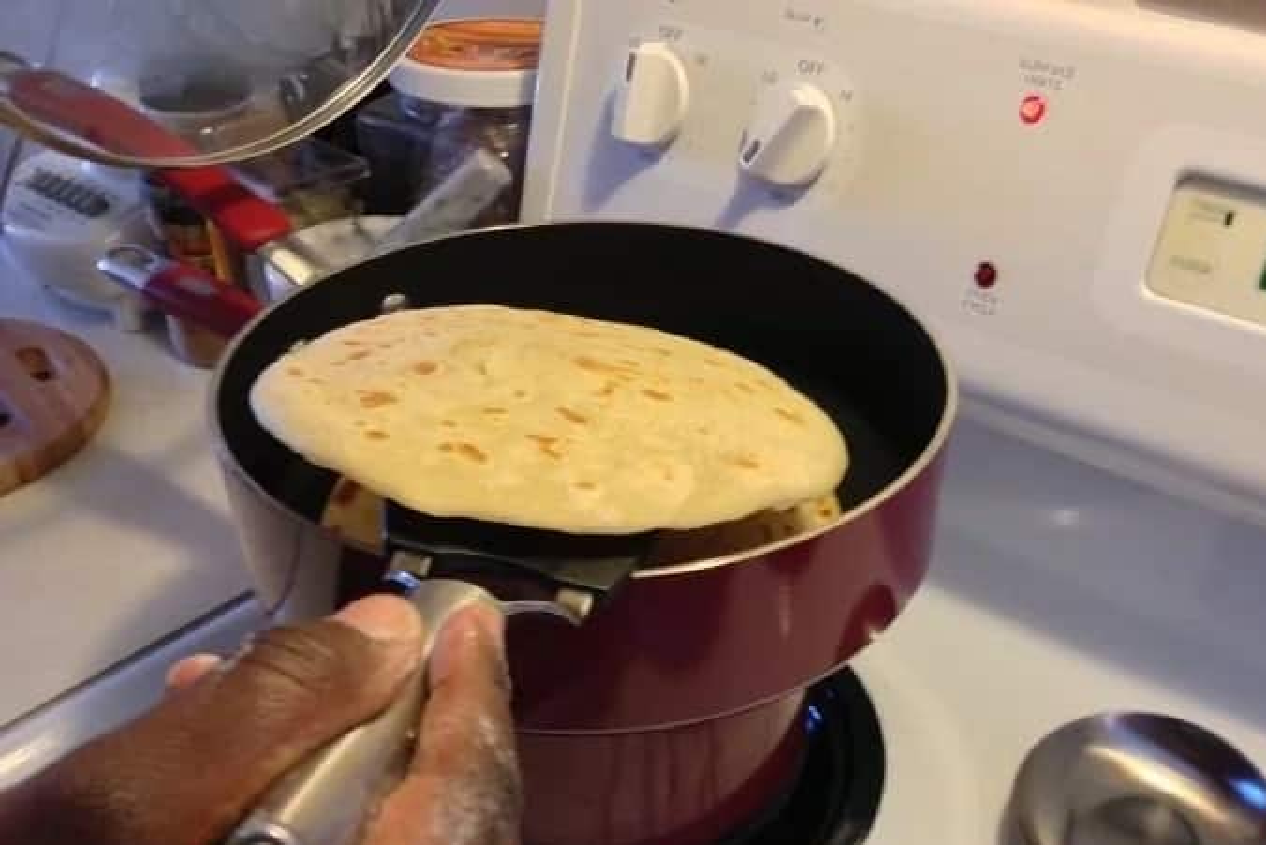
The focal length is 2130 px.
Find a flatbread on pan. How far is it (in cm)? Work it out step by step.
Location: (549, 422)
Edge pixels: (251, 388), (847, 456)
Size in the image = sqrt((847 - 251)^2 + (456 - 388)^2) = 600 px
Physical size: about 18.3 cm
Distance from the camera = focal length * physical size / size in the image = 2130 * 18.3 / 600 = 65.0 cm
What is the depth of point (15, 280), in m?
1.010
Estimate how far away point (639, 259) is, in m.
0.796
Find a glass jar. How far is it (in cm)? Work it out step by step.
Location: (452, 113)
Edge pixels: (373, 212), (529, 19)
Size in the image = sqrt((529 - 373)^2 + (212 - 19)^2) = 248 px
Physical size: about 11.0 cm
Distance from the camera = focal length * physical size / size in the image = 2130 * 11.0 / 248 = 94.5 cm
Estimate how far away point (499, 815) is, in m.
0.549
